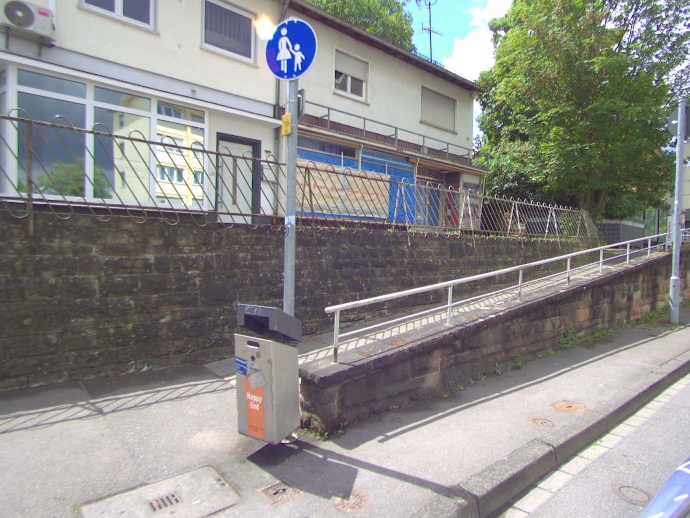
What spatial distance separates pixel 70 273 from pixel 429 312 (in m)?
4.98

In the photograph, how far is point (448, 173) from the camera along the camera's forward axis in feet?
59.3

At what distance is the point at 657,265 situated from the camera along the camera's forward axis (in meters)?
9.19

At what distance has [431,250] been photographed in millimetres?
7965

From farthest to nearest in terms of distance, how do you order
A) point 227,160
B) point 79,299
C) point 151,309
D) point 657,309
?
point 227,160
point 657,309
point 151,309
point 79,299

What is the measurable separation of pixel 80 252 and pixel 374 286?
411cm

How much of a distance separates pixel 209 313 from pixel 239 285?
469 millimetres

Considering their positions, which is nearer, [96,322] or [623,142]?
[96,322]

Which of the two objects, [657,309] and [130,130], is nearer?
[130,130]

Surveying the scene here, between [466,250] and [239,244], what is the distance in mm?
4968

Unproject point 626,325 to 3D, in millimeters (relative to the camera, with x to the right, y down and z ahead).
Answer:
(5119, 1156, 7802)

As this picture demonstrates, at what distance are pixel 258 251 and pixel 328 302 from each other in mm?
1286

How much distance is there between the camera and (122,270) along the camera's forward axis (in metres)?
4.60

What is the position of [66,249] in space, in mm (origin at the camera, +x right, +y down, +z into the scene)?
(-2754, -94, 4271)

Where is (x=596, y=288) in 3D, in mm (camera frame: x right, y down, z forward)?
(4037, 453, 6894)

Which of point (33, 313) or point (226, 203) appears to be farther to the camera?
point (226, 203)

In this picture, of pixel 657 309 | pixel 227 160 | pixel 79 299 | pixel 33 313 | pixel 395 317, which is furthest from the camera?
pixel 227 160

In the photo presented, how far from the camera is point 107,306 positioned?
4.44m

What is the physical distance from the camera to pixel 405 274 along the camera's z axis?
293 inches

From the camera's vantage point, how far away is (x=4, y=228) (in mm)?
3965

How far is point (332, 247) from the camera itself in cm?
645

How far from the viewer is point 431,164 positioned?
16891 mm

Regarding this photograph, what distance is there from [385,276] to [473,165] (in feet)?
40.3
